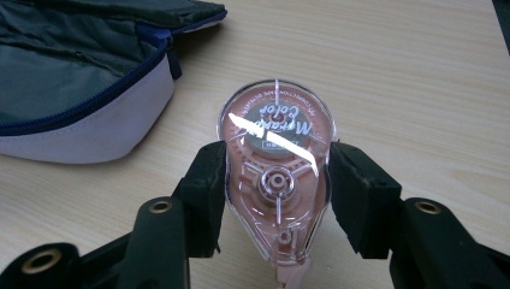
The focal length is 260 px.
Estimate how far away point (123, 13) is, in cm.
19.6
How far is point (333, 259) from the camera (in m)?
0.140
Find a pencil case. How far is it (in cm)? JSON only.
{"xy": [89, 63], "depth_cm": 22.4}
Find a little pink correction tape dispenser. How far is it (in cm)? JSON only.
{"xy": [274, 122], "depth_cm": 9.3}
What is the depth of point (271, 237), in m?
0.079
